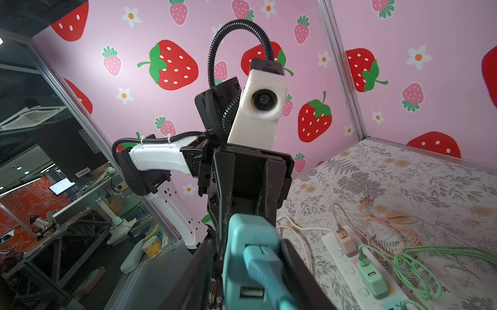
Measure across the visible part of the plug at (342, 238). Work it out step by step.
Actual span ≈ 6.5 cm
Endpoints: (336, 229), (354, 254)
Span in pixels = √((354 − 336)² + (254 − 229)²) = 31 px
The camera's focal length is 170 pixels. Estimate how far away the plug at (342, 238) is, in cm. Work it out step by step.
Depth = focal length × actual span ÷ span in pixels = 170 × 6.5 ÷ 31 = 35.6 cm
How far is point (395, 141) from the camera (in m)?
0.70
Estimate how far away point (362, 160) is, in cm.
68.2
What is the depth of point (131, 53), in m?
0.66
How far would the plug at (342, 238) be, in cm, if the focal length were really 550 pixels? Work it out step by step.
Depth = focal length × actual span ÷ span in pixels = 550 × 6.5 ÷ 31 = 115.3 cm
